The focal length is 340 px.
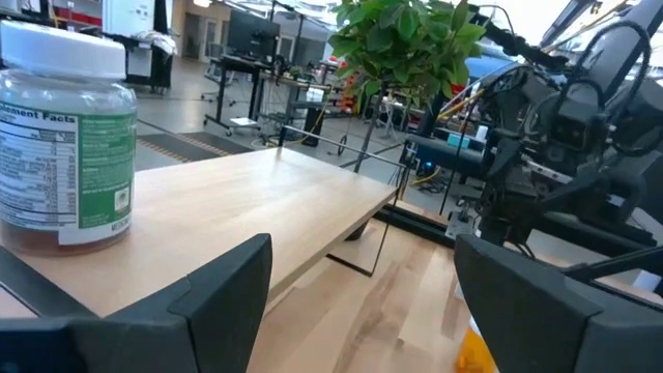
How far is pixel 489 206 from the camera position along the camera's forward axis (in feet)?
2.013

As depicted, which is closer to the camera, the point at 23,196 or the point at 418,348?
the point at 23,196

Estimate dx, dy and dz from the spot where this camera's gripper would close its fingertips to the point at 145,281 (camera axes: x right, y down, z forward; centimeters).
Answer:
(-11.2, 3.0, 7.0)

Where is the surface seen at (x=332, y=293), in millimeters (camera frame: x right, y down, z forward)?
(-3, 139, 448)

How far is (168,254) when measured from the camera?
0.676ft

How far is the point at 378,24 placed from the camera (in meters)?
0.430

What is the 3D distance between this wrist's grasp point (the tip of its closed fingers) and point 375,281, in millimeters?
411

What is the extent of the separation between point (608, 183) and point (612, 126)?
9.4 centimetres

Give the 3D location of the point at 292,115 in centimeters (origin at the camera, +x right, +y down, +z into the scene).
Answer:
(-58.2, -103.3, 467.9)

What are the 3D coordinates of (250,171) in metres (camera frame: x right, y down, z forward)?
(-0.098, -0.021, 0.390)

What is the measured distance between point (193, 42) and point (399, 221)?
18.727ft

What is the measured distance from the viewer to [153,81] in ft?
16.746

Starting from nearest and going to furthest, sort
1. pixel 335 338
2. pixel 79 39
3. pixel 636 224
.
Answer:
pixel 79 39 < pixel 335 338 < pixel 636 224

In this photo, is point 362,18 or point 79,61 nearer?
point 79,61

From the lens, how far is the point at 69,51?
0.156m

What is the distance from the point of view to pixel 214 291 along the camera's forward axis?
6.8cm

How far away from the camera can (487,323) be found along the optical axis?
8.8 centimetres

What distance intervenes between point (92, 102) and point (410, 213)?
655mm

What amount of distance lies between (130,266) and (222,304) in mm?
149

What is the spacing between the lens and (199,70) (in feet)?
17.842

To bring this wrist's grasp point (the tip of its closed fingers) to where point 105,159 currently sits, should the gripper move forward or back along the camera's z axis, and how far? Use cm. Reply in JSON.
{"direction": "forward", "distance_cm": 6.7}

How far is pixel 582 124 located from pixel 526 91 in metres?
0.259

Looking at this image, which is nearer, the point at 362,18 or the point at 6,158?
the point at 6,158

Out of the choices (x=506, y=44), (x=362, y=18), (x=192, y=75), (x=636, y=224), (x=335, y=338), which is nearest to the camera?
(x=335, y=338)

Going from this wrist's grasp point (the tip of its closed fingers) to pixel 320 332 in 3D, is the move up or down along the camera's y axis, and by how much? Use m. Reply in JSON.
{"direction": "down", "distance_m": 0.142}

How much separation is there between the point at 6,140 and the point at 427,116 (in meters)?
1.008

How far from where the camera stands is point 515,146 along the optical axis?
0.447 m
